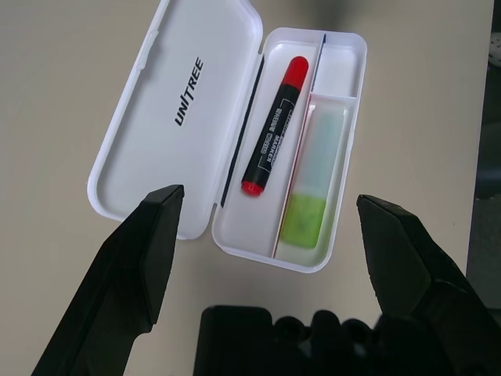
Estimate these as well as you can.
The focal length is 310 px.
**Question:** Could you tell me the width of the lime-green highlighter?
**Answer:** 2.7cm

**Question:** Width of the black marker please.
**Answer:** 1.7cm

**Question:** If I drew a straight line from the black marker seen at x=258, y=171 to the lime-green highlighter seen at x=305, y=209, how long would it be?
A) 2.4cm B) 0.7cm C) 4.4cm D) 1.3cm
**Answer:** C)

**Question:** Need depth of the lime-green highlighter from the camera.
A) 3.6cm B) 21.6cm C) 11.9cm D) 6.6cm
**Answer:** B)

